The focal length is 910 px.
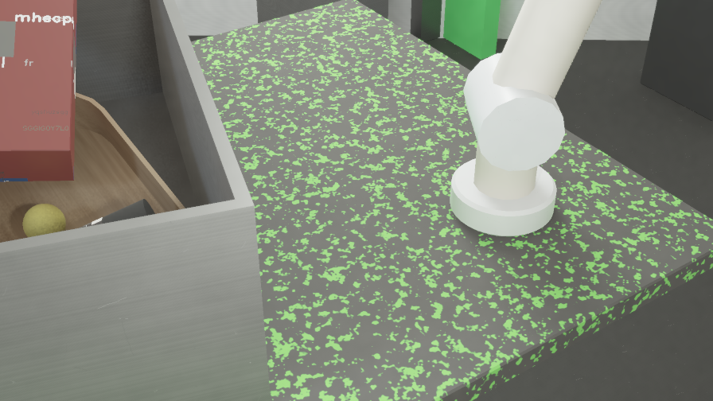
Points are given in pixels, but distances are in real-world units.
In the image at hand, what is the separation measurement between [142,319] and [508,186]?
0.446 metres

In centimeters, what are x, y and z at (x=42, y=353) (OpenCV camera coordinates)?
(-24.1, 11.7, 69.6)

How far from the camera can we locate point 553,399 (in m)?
1.960

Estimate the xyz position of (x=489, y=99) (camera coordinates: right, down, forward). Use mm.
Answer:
(136, -104, 928)

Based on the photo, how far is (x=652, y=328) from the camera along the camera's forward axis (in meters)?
2.134

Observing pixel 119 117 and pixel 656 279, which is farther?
pixel 119 117

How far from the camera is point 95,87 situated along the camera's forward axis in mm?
1220

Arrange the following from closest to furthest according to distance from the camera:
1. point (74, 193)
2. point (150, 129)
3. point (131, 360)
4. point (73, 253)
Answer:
point (73, 253), point (131, 360), point (74, 193), point (150, 129)

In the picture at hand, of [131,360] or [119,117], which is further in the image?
[119,117]

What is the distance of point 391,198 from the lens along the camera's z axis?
1058mm

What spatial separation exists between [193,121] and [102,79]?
1.250 feet

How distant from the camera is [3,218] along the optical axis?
91.8 cm

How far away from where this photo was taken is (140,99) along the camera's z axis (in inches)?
48.75

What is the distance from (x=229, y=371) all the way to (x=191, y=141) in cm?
29.0

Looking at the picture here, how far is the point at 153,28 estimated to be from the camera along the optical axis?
1.193m

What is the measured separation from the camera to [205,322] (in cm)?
72.9

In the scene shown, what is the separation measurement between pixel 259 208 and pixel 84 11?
362 millimetres

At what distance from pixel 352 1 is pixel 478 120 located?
25.14 inches

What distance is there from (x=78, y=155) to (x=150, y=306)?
32.8 centimetres

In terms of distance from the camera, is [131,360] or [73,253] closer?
[73,253]

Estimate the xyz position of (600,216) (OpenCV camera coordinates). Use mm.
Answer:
(277, 18, 1029)

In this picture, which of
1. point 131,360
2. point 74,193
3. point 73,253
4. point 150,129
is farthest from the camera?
point 150,129

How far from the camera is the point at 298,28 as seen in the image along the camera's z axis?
4.673 feet
